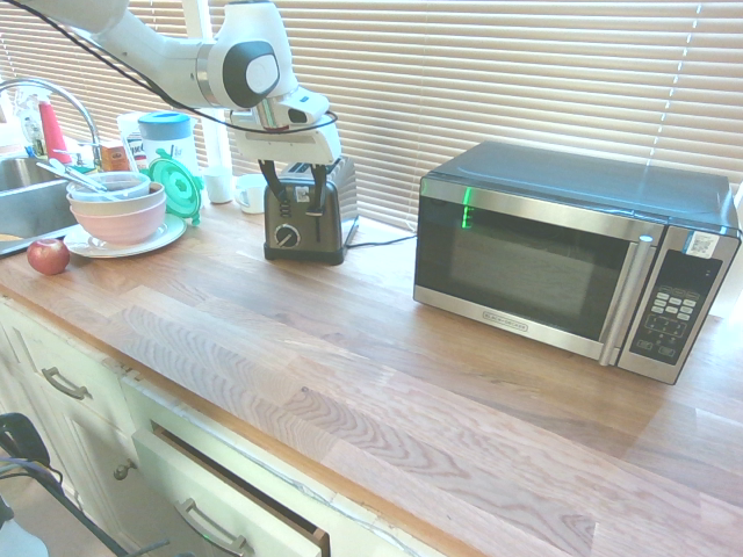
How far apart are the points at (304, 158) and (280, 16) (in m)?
0.216
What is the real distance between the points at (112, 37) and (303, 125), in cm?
28.1
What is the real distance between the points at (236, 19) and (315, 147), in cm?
21.8
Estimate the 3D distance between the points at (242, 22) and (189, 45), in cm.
7.8
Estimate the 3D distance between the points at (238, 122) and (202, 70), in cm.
18.4
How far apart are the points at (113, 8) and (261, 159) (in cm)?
40.2
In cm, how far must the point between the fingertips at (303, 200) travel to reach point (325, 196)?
5.1
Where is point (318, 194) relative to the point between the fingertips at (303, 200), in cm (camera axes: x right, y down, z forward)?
3.4, -0.4, -4.1
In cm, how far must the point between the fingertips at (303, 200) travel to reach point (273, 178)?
7.0
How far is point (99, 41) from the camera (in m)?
0.540
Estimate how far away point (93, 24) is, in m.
0.458
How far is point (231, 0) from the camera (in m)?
0.641
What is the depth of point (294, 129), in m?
0.763
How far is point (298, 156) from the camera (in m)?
0.800
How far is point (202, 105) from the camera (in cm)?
67.1
